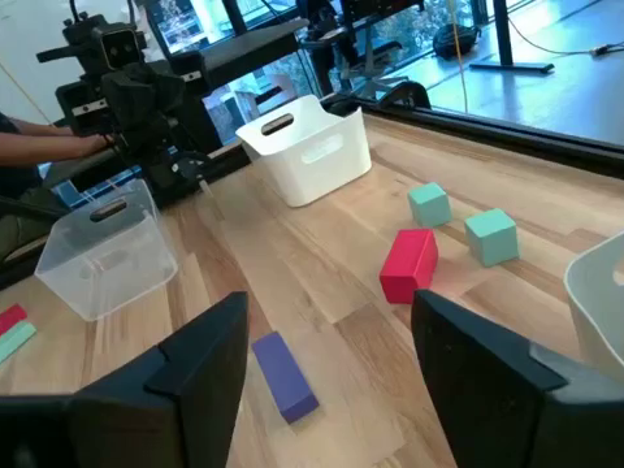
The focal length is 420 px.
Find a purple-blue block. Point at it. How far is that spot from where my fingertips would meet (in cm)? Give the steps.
Where the fingertips would meet: pixel (336, 307), depth ≈ 10.9 cm
Purple-blue block: pixel (291, 391), depth ≈ 28.3 cm
Forward = object depth - fingertip depth = 28.3 - 10.9 = 17.4 cm
Right of the fingertips ≈ -1.3 cm
Down from the fingertips ≈ 8.7 cm
Total distance = sqrt(forward^2 + right^2 + down^2) = sqrt(17.4^2 + (-1.3)^2 + 8.7^2) = 19.5 cm
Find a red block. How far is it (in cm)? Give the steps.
Pixel: (410, 265)
Edges: (394, 303), (427, 229)
Apparent size = sqrt((427 - 394)^2 + (303 - 229)^2) = 81 px
Real size ≈ 6.8 cm
Distance from the camera = focal length * real size / apparent size = 420 * 6.8 / 81 = 35.3 cm
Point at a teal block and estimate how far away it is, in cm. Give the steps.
Pixel: (490, 226)
Edges: (484, 212), (501, 261)
Apparent size = sqrt((501 - 484)^2 + (261 - 212)^2) = 52 px
Real size ≈ 4.1 cm
Distance from the camera = focal length * real size / apparent size = 420 * 4.1 / 52 = 33.1 cm
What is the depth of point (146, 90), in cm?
50.6
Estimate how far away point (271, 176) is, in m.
0.532
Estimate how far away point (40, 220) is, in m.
0.676
